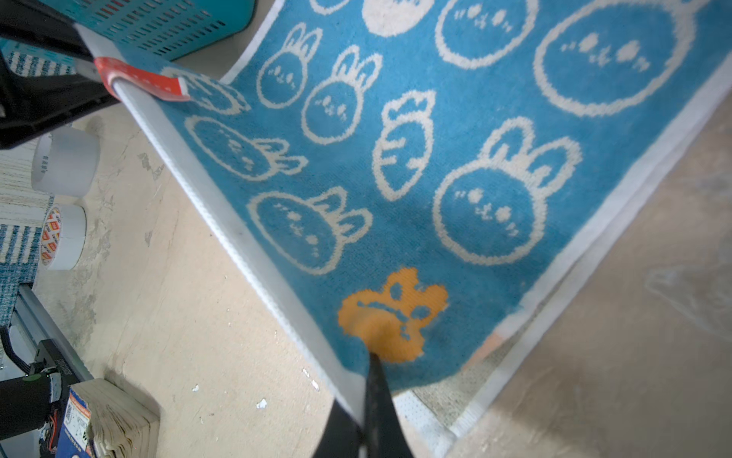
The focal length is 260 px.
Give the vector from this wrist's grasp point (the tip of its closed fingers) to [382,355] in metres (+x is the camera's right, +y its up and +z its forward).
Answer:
(0.009, 0.003, 0.005)

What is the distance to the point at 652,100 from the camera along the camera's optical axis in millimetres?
101

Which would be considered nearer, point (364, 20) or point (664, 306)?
point (664, 306)

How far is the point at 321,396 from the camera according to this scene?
0.16 m

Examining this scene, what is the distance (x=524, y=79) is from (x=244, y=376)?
253 millimetres

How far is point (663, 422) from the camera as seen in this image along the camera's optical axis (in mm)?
96

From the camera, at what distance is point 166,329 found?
0.829ft

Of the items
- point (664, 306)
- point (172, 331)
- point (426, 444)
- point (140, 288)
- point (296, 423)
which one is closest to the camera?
point (664, 306)

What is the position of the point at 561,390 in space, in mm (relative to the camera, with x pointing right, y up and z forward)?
(85, -66, 110)

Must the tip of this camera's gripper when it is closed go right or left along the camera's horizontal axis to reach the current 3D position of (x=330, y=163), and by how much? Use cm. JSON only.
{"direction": "left", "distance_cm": 1.9}

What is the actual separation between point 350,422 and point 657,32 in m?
0.17

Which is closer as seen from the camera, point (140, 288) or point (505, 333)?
point (505, 333)

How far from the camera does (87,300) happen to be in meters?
0.35

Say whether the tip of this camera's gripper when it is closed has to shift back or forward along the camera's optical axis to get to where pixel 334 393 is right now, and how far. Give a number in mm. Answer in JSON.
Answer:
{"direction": "back", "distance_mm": 22}

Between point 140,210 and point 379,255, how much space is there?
0.33 metres

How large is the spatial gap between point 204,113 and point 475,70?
0.485ft

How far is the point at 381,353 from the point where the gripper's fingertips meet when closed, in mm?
11

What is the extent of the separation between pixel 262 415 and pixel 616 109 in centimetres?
25.8

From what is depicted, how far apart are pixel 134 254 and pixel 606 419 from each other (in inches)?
16.49

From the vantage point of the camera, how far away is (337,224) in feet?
0.45

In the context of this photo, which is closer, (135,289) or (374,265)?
(374,265)

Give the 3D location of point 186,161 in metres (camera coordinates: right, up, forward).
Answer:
(-0.071, 0.024, 0.105)

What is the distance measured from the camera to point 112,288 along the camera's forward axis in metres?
0.32

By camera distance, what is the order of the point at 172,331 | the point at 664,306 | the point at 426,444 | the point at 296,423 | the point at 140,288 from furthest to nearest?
the point at 140,288, the point at 172,331, the point at 296,423, the point at 426,444, the point at 664,306

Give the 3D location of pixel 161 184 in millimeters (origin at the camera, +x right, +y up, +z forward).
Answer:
(-227, 43, 291)

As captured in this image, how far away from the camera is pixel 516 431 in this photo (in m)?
0.12

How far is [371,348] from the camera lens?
9.8 centimetres
